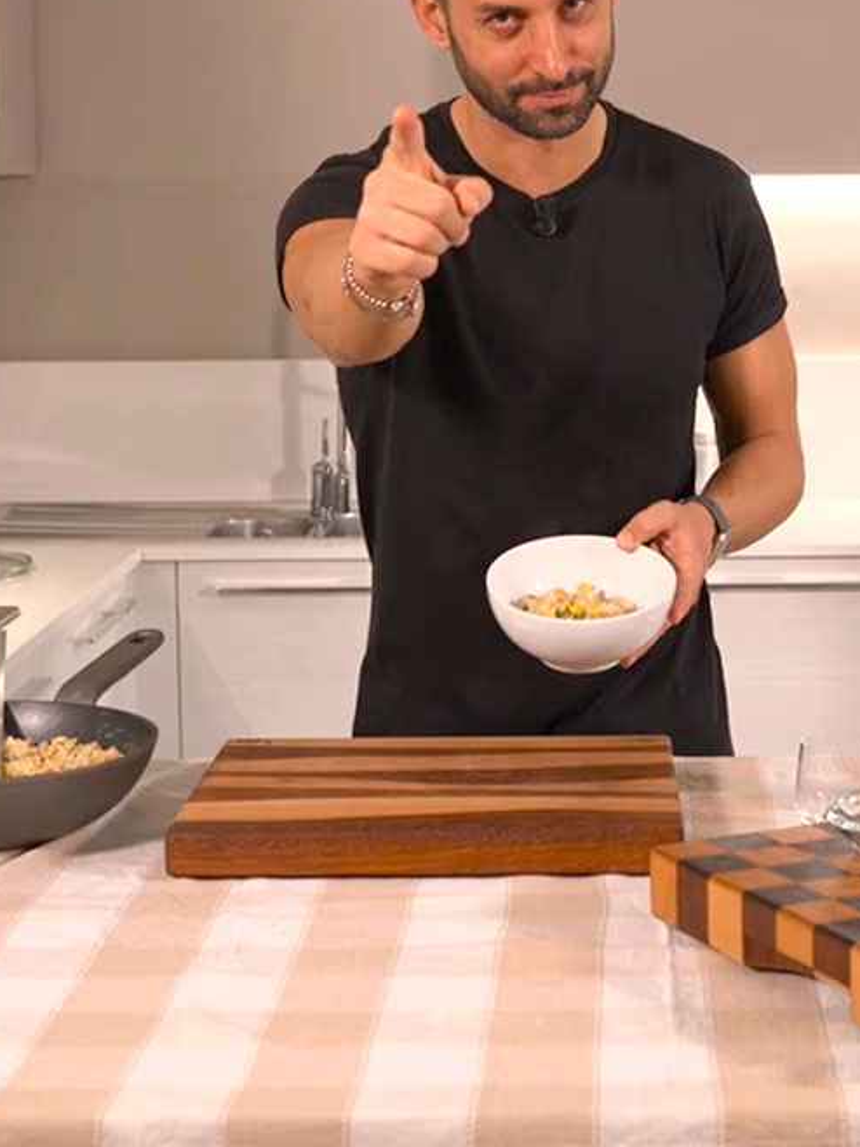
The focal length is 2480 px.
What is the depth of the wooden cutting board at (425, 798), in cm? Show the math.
Opposite edges: (177, 811), (683, 808)
Physical size: about 36.1 cm
Size in the image = sqrt((683 - 177)^2 + (811 - 808)^2) = 506 px
Depth = focal length * physical size / size in the image = 2480 * 36.1 / 506 = 176.9 cm
